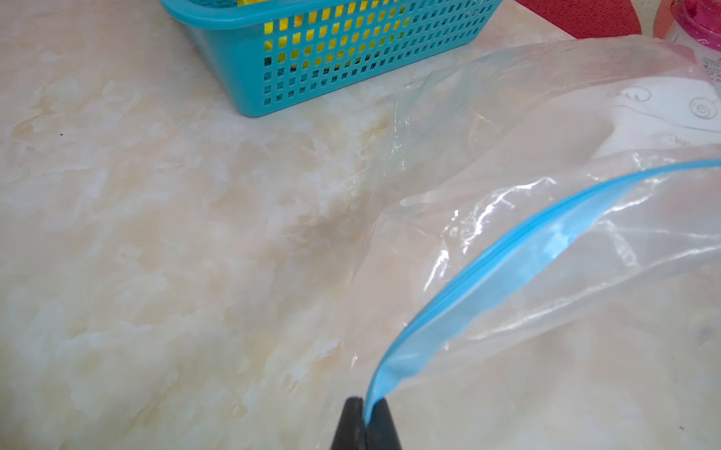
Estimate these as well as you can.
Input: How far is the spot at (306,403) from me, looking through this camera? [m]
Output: 0.200 m
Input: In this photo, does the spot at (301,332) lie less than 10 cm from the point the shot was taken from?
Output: No
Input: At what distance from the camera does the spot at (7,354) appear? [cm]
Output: 19.5 cm
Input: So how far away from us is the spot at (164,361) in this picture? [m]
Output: 0.202 m
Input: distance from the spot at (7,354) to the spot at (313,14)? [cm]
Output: 25.5 cm
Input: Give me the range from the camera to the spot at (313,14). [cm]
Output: 23.7 cm
